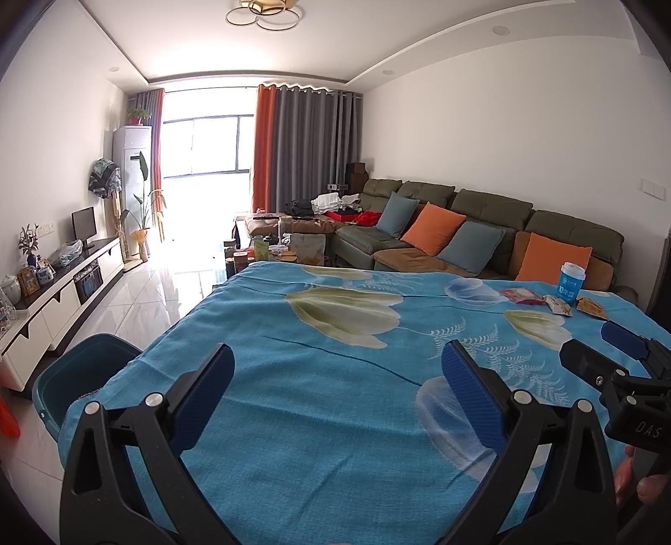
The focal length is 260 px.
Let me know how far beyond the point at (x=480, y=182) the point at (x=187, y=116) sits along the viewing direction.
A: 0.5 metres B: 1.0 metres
B
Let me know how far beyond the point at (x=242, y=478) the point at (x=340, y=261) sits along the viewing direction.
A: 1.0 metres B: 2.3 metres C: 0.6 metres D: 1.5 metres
B
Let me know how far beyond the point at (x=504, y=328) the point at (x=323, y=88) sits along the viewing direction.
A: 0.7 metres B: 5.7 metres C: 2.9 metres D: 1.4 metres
C
